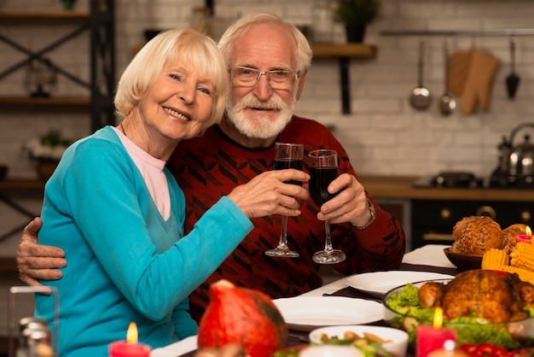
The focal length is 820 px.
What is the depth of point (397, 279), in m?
2.125
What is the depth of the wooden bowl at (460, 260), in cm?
222.7
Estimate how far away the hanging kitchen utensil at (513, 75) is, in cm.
474.2
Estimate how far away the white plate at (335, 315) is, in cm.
177.2
